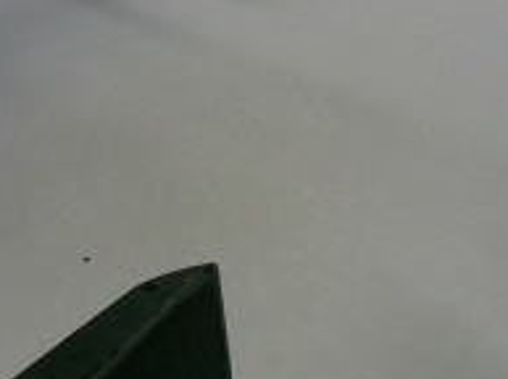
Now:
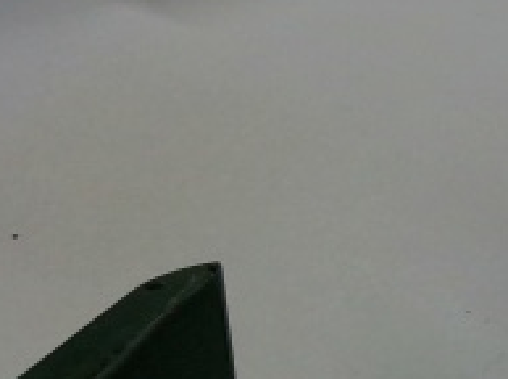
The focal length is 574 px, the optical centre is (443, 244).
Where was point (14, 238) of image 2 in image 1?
[85, 261]
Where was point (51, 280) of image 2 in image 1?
hidden
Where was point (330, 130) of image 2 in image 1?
[424, 130]
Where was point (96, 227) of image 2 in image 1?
[170, 249]
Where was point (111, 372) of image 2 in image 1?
on the gripper
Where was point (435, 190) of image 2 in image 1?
out of view
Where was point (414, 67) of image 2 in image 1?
out of view
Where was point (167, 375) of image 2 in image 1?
on the gripper
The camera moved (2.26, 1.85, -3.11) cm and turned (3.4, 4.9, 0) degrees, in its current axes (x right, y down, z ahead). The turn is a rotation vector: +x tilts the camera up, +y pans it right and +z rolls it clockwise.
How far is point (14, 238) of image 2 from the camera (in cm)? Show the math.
Same point in image 1: (85, 261)
Lens distortion: too large to triangulate
Depth by eye ≈ 20.9 cm
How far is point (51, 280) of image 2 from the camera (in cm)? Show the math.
Same point in image 1: hidden, so can't triangulate
Depth by eye ≈ 19.3 cm
